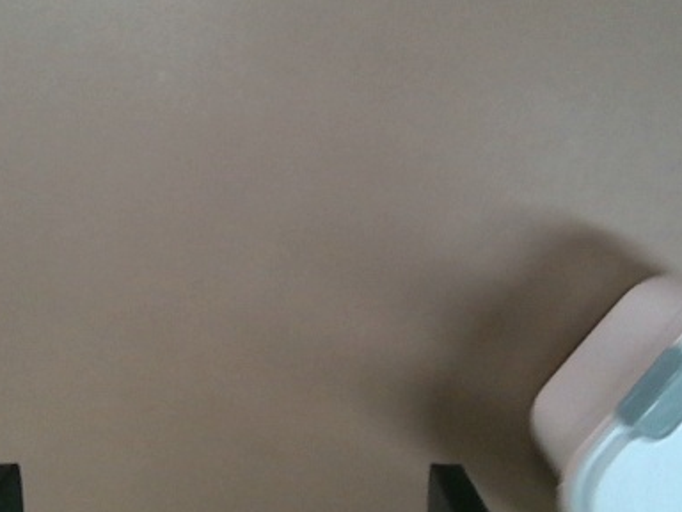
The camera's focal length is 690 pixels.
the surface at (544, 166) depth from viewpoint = 23.6in
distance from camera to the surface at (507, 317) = 24.6in
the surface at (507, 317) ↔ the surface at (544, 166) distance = 5.3in
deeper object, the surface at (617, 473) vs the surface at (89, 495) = the surface at (89, 495)
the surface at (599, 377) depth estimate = 22.5in
